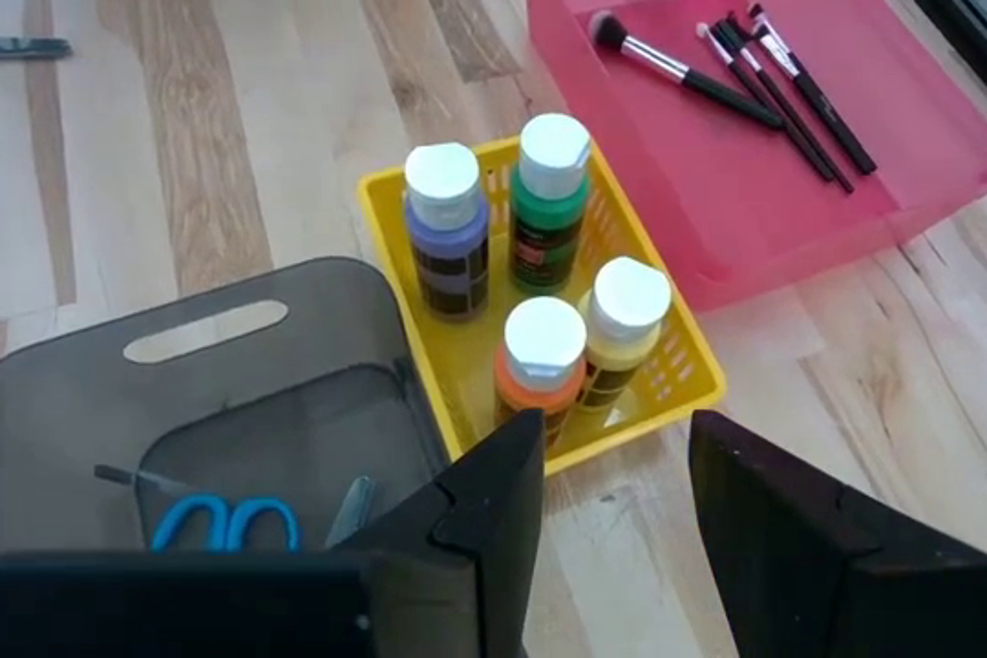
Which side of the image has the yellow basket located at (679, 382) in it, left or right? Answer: Right.
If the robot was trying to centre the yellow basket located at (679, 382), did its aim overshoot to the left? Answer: Yes.
